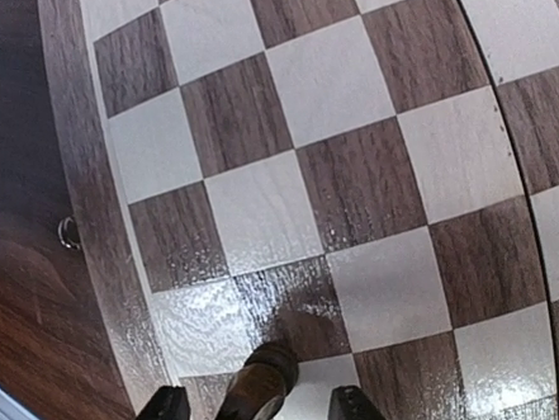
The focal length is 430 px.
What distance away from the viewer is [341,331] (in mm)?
120

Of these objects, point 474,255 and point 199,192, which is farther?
point 199,192

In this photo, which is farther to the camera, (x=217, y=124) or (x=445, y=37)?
(x=217, y=124)

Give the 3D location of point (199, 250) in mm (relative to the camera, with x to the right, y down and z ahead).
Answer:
(-24, 13, 131)

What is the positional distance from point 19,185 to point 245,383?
0.15 m

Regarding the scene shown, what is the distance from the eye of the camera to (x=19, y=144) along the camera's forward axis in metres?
0.18

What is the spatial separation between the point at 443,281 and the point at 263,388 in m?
0.06

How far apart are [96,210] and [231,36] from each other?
0.245ft

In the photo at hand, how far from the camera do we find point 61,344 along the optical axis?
18.2cm

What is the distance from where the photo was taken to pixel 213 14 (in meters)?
0.12

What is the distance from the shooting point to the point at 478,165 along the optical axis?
0.11m

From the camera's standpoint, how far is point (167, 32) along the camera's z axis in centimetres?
12.9

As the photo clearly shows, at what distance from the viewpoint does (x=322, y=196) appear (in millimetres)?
119

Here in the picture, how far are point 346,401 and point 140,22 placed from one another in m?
0.13

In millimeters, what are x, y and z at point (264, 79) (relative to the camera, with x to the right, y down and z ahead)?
(-4, -38, 121)

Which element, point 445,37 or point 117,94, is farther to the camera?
point 117,94

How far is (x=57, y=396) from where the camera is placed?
0.615ft

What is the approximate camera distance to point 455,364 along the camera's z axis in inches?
4.39

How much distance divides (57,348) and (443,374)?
0.17 metres

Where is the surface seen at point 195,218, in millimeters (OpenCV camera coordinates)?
(-26, 3, 131)

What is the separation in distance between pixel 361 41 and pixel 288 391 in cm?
10.4
